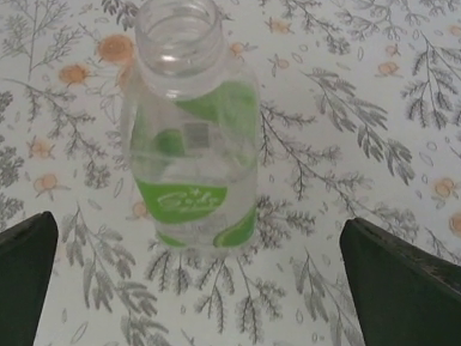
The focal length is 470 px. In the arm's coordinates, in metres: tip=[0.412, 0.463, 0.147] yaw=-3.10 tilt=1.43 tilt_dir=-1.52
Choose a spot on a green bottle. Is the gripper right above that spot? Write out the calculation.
Green bottle: at (189, 121)
Spot straight below the gripper: (213, 328)
Offset right in the picture: about -0.004 m
Offset up in the picture: about 0.045 m
Picture right, in the arm's axes = (cos(yaw), sin(yaw)) = (cos(-3.10), sin(-3.10)) = (-0.999, -0.042)
Picture up, in the arm's axes = (-sin(yaw), cos(yaw)) = (0.042, -0.999)
Move = offset right * picture right + offset up * picture up = -0.004 * (-0.999, -0.042) + 0.045 * (0.042, -0.999) = (0.006, -0.045) m
New position = tip + move = (0.412, 0.463) + (0.006, -0.045) = (0.418, 0.418) m
Length of the move = sqrt(0.006^2 + (-0.045)^2) = 0.045 m
Lined up (within 0.02 m)? 0.045 >= 0.02, so no
